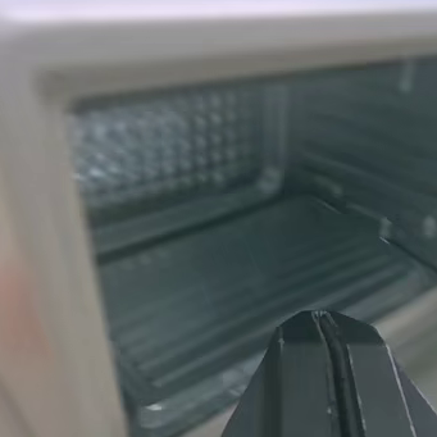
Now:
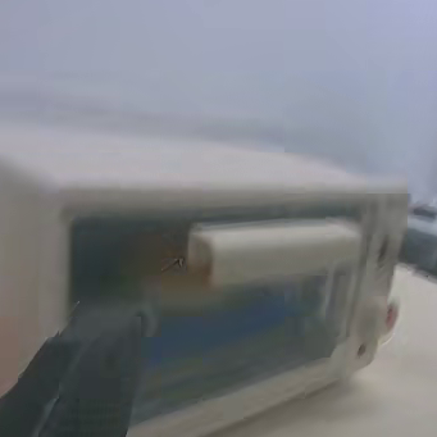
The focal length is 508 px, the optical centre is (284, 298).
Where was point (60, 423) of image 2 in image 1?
on the gripper
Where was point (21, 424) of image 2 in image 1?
on the gripper
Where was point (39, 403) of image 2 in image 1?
on the gripper
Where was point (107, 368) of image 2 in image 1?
on the gripper
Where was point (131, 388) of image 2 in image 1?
on the gripper
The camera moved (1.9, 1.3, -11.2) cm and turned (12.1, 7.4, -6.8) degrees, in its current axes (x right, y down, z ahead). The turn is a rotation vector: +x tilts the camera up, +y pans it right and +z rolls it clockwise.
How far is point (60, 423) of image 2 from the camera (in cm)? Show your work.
Same point in image 1: it moves with the camera, so can't triangulate
Depth by eye ≈ 6.5 cm
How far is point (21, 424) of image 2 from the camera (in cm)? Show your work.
Same point in image 1: it moves with the camera, so can't triangulate
Depth by eye ≈ 6.1 cm
